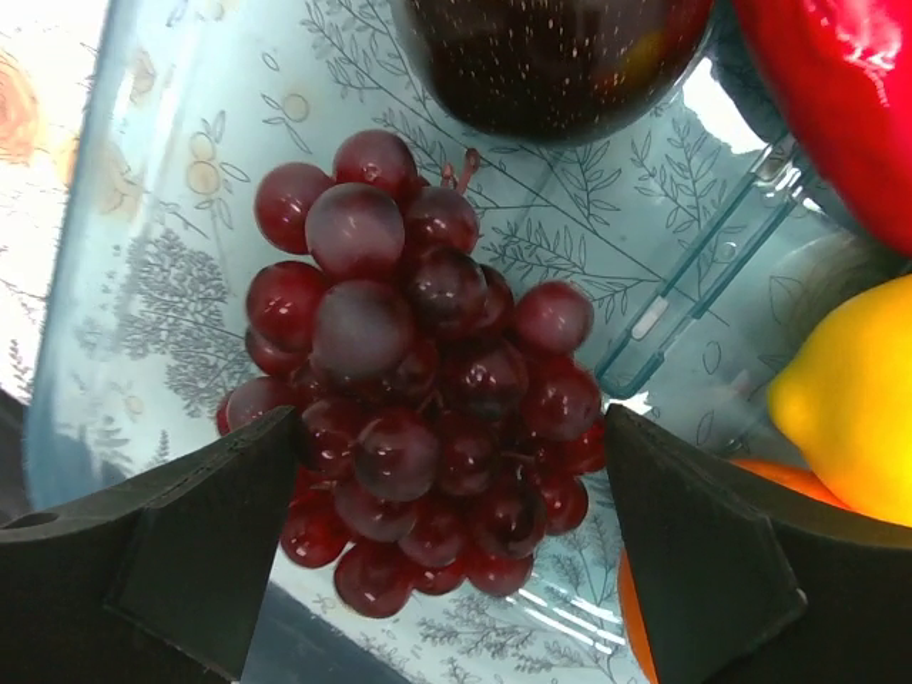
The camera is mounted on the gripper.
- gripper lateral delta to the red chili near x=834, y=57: 0.07 meters to the right
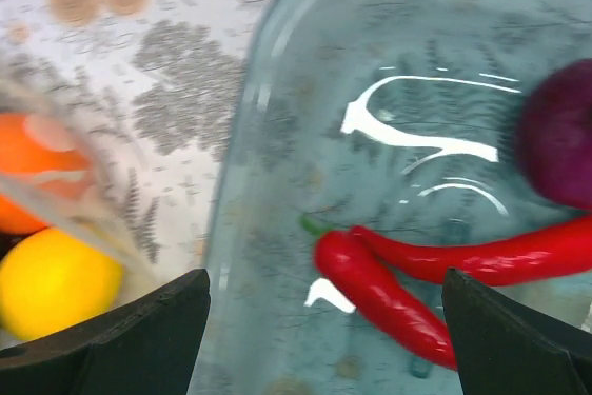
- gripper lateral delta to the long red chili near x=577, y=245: 0.13 meters to the right
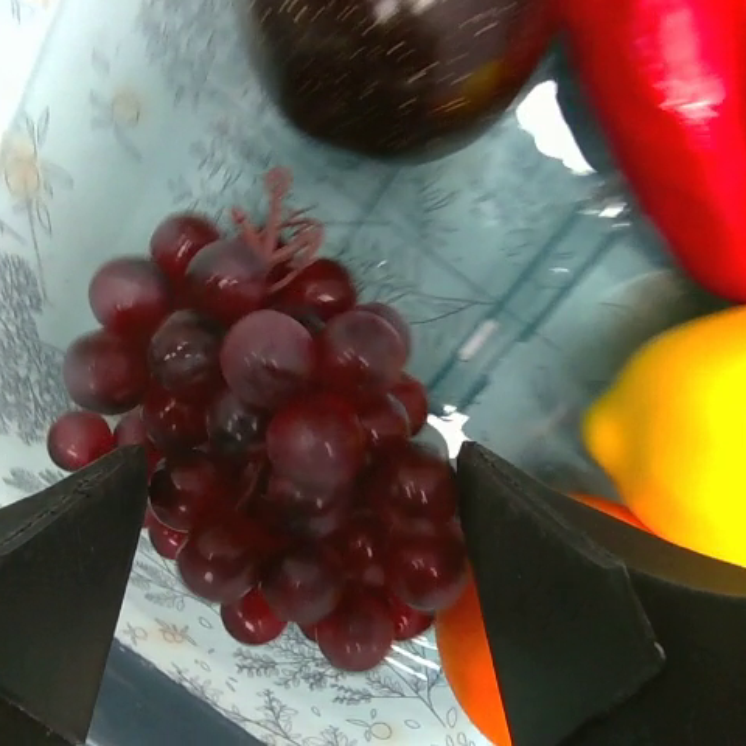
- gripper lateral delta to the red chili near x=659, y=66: 0.07 meters to the right
